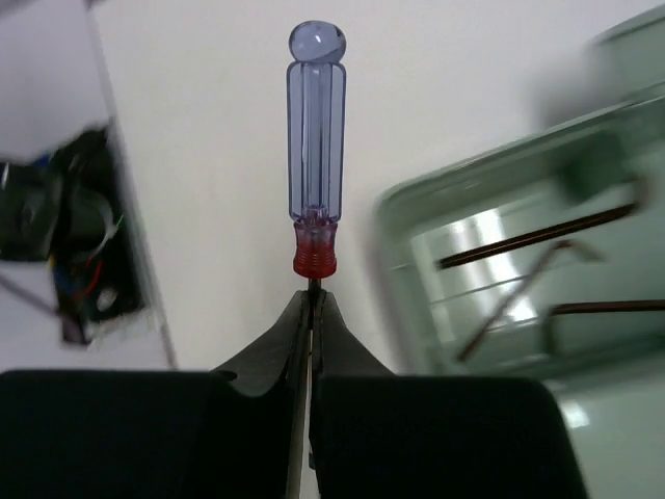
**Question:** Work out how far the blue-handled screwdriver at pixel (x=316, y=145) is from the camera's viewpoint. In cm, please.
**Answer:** 11.8

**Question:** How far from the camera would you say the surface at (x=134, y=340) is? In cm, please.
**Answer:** 41.8

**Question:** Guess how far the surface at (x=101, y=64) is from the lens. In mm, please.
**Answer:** 454

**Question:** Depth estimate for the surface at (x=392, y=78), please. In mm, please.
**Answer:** 382

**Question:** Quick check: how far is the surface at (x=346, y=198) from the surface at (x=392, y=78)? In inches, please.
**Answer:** 4.8

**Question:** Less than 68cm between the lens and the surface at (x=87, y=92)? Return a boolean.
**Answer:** True

